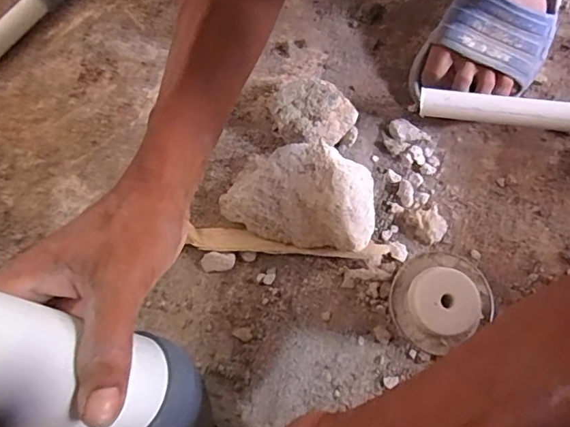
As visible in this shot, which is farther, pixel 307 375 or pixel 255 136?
pixel 255 136

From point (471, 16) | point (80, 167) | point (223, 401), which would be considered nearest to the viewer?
point (223, 401)

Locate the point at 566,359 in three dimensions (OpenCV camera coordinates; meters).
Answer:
(0.128, 0.065, 0.219)

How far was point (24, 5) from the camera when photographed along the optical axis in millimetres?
533

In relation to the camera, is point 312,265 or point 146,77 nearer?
point 312,265

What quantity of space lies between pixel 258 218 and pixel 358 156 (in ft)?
0.377

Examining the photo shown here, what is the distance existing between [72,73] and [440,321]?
18.12 inches

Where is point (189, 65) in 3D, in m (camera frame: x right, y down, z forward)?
(-0.063, -0.099, 0.310)

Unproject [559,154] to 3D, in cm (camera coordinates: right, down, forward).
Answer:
(26.5, -5.7, 43.9)

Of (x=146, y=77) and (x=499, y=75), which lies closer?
(x=499, y=75)

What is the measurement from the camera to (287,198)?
41.5 cm

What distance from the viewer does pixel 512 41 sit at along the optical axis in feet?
1.414

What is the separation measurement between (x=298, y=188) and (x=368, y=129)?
122 mm

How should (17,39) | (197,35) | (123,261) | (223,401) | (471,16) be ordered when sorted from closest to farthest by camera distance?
(123,261), (197,35), (223,401), (471,16), (17,39)

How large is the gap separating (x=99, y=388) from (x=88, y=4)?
48.2 cm

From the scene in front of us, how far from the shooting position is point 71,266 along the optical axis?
26.4 cm

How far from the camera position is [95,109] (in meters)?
0.512

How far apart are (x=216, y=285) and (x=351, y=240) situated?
0.420ft

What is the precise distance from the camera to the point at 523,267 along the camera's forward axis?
0.408m

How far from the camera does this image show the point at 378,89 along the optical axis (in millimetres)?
492

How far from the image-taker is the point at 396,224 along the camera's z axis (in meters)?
0.434

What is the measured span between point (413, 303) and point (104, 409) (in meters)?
0.181

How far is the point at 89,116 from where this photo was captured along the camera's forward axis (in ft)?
1.671
